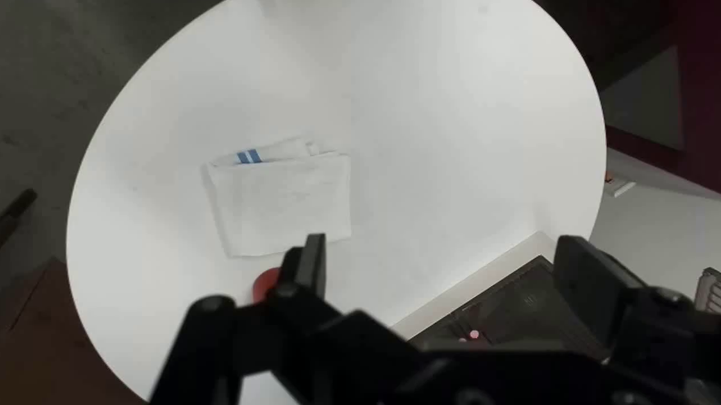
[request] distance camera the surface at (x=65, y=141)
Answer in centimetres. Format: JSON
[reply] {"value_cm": 128.8}
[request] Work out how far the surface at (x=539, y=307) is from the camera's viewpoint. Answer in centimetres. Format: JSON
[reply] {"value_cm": 67.6}
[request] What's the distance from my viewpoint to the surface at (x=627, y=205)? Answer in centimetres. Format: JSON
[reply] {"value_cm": 111.7}
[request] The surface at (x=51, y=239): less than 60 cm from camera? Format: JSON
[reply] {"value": false}
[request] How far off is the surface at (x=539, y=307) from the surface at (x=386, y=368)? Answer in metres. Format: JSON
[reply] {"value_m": 0.673}
